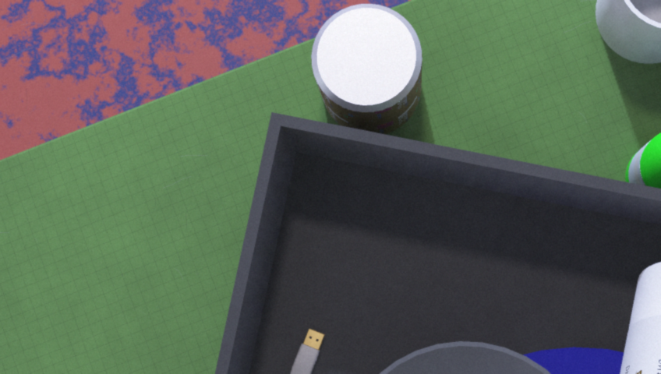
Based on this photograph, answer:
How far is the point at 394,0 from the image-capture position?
1.890 meters

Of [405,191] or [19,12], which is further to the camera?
[19,12]

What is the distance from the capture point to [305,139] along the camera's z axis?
35.45 inches

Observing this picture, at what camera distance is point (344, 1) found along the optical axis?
1.895 m

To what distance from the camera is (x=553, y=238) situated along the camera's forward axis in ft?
3.147

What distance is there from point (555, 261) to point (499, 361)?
12.2 centimetres

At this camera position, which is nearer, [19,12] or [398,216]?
[398,216]

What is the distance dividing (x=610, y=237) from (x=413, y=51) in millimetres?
212

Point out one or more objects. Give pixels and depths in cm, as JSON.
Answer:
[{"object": "can", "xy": [368, 68], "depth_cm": 87.5}]

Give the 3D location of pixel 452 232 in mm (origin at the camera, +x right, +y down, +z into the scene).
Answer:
(89, 33, 964)

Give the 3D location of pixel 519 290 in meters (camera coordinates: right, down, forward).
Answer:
(0.137, 0.075, 0.956)

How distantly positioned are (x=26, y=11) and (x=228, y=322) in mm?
1189

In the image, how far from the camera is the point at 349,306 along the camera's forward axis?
37.89 inches

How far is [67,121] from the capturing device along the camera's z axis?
1899 millimetres

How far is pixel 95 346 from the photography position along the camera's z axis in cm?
97.5

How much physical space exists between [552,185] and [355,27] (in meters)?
0.168

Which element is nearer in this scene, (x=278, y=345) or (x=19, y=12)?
(x=278, y=345)

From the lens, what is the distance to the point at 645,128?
0.968m
